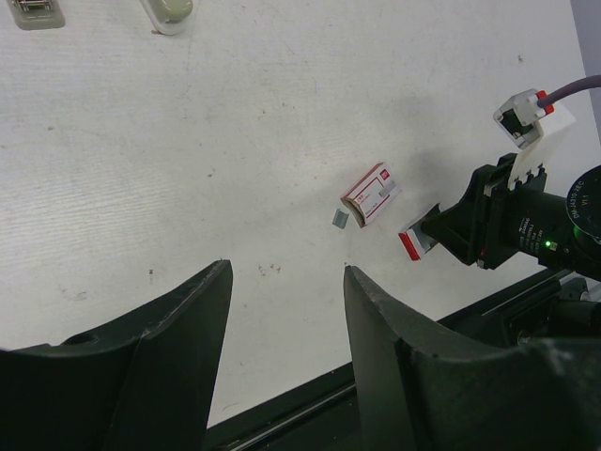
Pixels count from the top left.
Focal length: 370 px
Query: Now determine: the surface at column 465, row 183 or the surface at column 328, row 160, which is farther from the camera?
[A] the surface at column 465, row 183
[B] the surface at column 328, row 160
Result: [A]
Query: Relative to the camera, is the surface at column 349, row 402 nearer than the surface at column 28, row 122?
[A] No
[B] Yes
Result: [A]
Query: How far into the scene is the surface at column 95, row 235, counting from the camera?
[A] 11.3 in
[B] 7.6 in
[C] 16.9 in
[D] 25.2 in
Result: [A]
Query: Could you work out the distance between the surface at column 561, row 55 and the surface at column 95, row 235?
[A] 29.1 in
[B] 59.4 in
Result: [A]
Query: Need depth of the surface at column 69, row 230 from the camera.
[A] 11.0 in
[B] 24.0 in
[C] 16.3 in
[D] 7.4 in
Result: [A]
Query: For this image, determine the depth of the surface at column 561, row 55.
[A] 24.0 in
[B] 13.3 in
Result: [A]
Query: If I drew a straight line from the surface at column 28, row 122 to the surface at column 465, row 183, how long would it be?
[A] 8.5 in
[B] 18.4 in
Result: [B]
